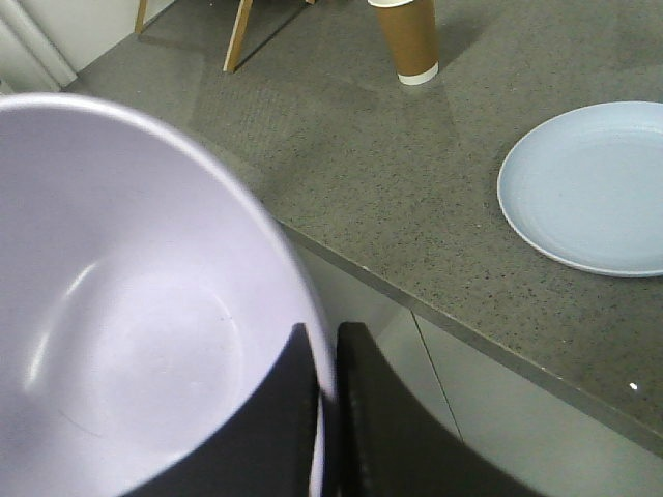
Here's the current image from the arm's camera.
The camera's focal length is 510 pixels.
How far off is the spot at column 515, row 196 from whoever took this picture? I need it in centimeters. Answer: 53.9cm.
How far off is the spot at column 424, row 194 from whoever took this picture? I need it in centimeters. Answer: 60.6cm.
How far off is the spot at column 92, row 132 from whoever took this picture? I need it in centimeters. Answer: 12.7cm.
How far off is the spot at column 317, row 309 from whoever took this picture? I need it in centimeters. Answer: 11.4cm.
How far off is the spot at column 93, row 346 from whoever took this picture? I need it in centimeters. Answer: 16.0cm.
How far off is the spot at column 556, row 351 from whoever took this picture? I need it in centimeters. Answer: 44.0cm.
